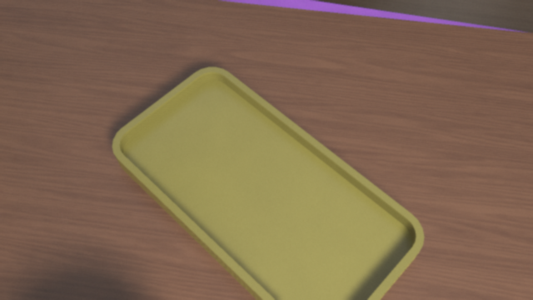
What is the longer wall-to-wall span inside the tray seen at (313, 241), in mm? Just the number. 215
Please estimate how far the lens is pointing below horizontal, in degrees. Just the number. 59
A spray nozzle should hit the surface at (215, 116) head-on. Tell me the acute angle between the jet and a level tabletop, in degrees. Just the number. 90
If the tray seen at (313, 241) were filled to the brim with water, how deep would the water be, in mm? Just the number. 11
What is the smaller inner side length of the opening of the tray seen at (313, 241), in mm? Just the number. 105
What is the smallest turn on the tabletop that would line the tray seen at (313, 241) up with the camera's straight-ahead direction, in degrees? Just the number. 46
